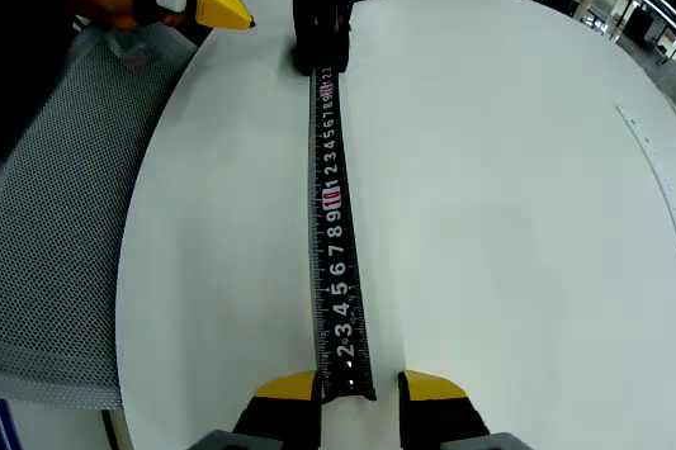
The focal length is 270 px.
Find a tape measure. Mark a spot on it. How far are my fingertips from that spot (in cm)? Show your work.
Where the fingertips would meet: pixel (370, 370), depth: about 12.5 cm
Tape measure: pixel (343, 353), depth: about 11.0 cm
Forward = object depth - fingertip depth = 11.0 - 12.5 = -1.5 cm
Right of the fingertips: about -1.2 cm
Down from the fingertips: about -1.6 cm
Straight-line distance = sqrt(forward^2 + right^2 + down^2) = sqrt((-1.5)^2 + (-1.2)^2 + (-1.6)^2) = 2.5 cm
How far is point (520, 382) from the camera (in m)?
0.12
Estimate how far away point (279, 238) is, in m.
0.15
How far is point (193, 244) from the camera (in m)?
0.15
